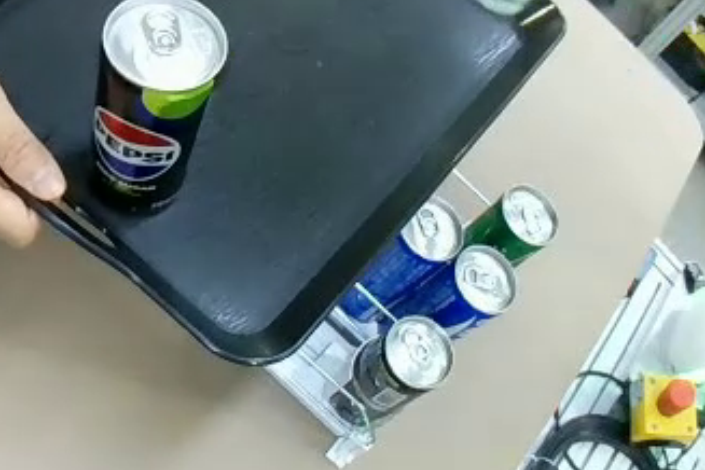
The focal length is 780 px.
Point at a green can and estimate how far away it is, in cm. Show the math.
Location: (518, 225)
Edge pixels: (492, 206), (536, 251)
Size in the image = √((536 - 492)² + (251 - 206)²) = 63 px
Real size ≈ 4.7 cm
Depth = focal length · real size / size in the image = 780 · 4.7 / 63 = 58.2 cm
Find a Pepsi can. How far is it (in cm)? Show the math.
Location: (164, 50)
Edge pixels: (98, 96), (205, 107)
Size in the image = √((205 - 98)² + (107 - 96)²) = 108 px
Real size ≈ 5.0 cm
Depth = focal length · real size / size in the image = 780 · 5.0 / 108 = 36.1 cm
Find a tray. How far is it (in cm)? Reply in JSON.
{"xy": [365, 78], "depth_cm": 49.0}
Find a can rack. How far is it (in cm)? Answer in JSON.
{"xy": [318, 374], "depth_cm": 62.4}
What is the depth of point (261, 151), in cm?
45.7
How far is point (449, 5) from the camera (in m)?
0.529
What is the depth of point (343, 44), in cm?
49.5
